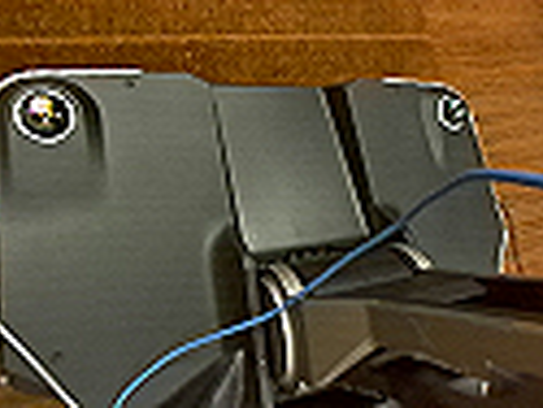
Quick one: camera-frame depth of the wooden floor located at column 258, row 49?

~77.0 centimetres

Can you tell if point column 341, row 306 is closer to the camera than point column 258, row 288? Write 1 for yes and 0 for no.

1

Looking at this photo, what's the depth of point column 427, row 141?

~57.1 centimetres

